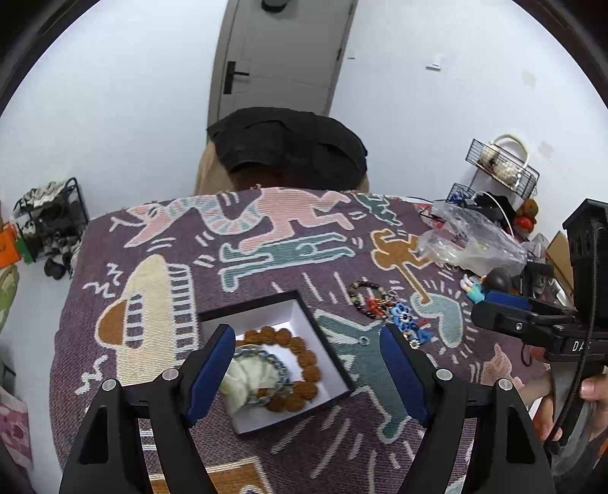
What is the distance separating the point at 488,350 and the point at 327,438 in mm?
299

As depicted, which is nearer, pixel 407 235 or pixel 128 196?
pixel 407 235

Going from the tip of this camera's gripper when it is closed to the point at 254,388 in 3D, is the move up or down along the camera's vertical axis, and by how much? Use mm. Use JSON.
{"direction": "down", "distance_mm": 75}

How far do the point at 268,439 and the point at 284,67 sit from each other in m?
1.777

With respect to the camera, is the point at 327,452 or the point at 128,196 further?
the point at 128,196

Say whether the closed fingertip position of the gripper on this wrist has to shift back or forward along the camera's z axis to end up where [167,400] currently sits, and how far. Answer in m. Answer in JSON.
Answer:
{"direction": "back", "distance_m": 0.072}

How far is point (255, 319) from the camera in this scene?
0.763ft

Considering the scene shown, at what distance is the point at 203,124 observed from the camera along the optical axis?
48.71 inches

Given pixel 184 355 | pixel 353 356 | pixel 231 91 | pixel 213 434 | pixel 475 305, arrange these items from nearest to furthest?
pixel 475 305 < pixel 213 434 < pixel 184 355 < pixel 353 356 < pixel 231 91

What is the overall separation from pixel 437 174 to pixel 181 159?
1560mm

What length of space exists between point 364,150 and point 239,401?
0.792 m

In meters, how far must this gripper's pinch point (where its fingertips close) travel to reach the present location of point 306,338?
0.106

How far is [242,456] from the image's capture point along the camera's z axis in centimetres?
15.1

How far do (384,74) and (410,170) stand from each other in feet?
2.080

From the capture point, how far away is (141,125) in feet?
3.335

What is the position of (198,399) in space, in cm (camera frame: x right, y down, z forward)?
(-3.9, 4.9, 6.7)

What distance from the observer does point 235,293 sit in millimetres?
288

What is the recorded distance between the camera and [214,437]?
6.24 inches

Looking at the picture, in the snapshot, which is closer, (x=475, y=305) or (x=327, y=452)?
(x=475, y=305)

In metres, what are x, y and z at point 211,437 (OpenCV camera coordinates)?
(-0.087, 0.158, 0.158)

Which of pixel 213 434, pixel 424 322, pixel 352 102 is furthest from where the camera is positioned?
pixel 352 102

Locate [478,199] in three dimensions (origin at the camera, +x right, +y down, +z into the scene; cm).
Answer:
(55.6, -20.9, 58.5)

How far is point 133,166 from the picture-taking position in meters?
1.173

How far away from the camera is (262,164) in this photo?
1.937 feet

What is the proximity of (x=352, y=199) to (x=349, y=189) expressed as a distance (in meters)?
0.149

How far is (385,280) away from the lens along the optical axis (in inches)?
14.25

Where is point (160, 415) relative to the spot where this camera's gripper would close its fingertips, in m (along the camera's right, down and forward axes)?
(-0.045, 0.013, -0.079)
